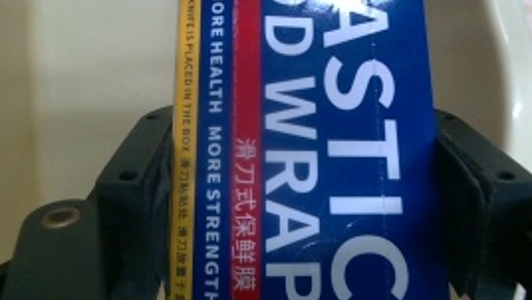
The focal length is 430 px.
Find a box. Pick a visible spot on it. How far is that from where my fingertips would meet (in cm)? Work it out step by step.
Where the fingertips would meet: at (289, 138), depth: about 11.4 cm
Box: at (306, 243), depth: about 7.7 cm
Ahead = object depth - fingertip depth = 7.7 - 11.4 = -3.7 cm
Right of the fingertips: about 0.0 cm
Down from the fingertips: about 1.7 cm
Distance = sqrt(ahead^2 + right^2 + down^2) = sqrt((-3.7)^2 + 0.0^2 + 1.7^2) = 4.1 cm
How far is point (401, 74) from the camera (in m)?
0.085
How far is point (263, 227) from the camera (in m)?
0.077
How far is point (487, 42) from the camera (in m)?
0.095
